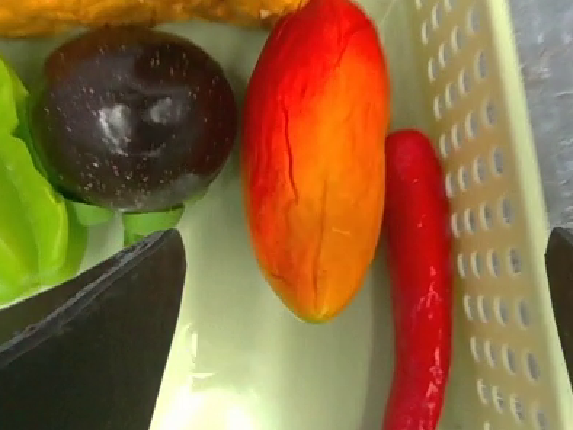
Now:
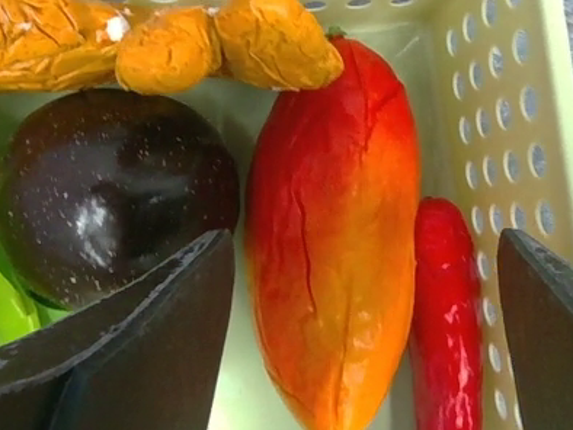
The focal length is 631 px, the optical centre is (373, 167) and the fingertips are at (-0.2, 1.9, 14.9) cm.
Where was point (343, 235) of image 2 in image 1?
[320, 135]
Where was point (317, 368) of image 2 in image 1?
[299, 249]
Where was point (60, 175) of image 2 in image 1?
[87, 75]
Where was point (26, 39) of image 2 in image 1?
out of view
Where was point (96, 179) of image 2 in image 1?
[116, 79]
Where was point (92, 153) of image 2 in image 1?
[113, 59]
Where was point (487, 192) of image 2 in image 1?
[449, 116]
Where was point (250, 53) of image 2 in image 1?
out of view
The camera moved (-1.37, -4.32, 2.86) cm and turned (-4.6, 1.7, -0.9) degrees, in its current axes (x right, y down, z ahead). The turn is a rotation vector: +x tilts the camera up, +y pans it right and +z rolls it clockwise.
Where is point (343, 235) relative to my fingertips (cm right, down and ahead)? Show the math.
In image 1: (320, 135)
Lens distortion: small
Without the rotation = (320, 135) rotated by (4.6, -1.7, 0.9) degrees = (302, 83)
Parallax in y = 83 - 235 = -152 px
Pixels from centre = 83 - 167 = -84 px
Depth = (focal length · move down - pixels from centre · move ahead) / parallax = (631 · (-4.32) - (-84) · 2.86) / (-152) = (-2725.92 - (-240.24)) / (-152) = -2485.68 / (-152) = 16.4 cm
Right of the camera = (x - centre x) · depth / focal length = (343 - 373) · 16.4 / 631 = -0.8 cm
Down from the camera = (y - centre y) · depth / focal length = (235 - 167) · 16.4 / 631 = 1.8 cm
From the fingertips = (right, down, depth) - fingertips = (-0.8, 1.8, 16.4) - (-0.2, 1.9, 14.9) = (-0.6, -0.1, 1.5) cm
Would closing now pinch that exact spot? maybe
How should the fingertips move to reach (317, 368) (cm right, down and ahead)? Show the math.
In image 1: (299, 249)
Lens distortion: small
Without the rotation = (299, 249) rotated by (4.6, -1.7, 0.9) degrees = (280, 197)
Parallax in y = 197 - 368 = -171 px
Pixels from centre = 197 - 167 = 30 px
Depth = (focal length · move down - pixels from centre · move ahead) / parallax = (631 · (-4.32) - 30 · 2.86) / (-171) = (-2725.92 - 85.8) / (-171) = -2811.72 / (-171) = 16.4 cm
Right of the camera = (x - centre x) · depth / focal length = (317 - 373) · 16.4 / 631 = -1.5 cm
Down from the camera = (y - centre y) · depth / focal length = (368 - 167) · 16.4 / 631 = 5.2 cm
From the fingertips = (right, down, depth) - fingertips = (-1.5, 5.2, 16.4) - (-0.2, 1.9, 14.9) = (-1.3, 3.3, 1.5) cm
Would closing now pinch that exact spot? no
